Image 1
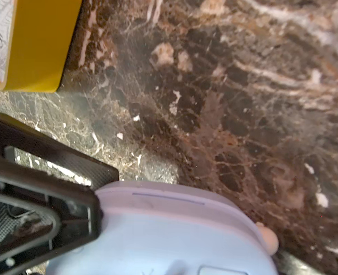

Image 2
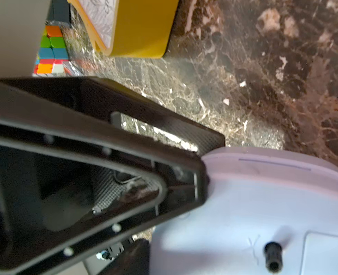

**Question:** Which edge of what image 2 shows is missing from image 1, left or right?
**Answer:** left

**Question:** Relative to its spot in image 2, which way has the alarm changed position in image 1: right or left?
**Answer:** left

